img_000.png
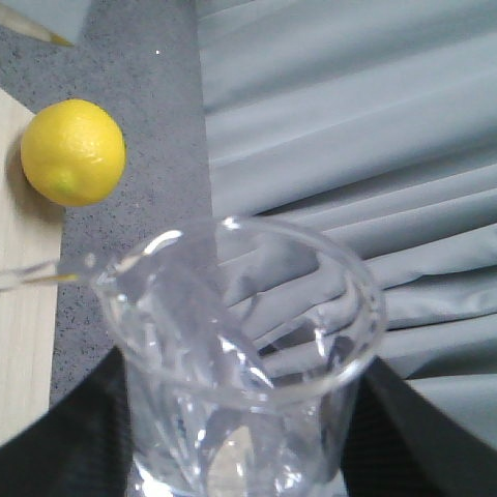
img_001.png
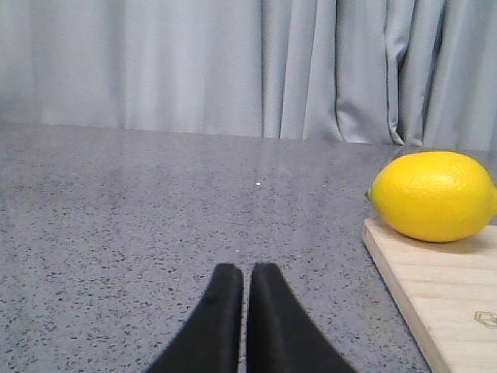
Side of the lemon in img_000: left.
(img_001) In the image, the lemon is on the right.
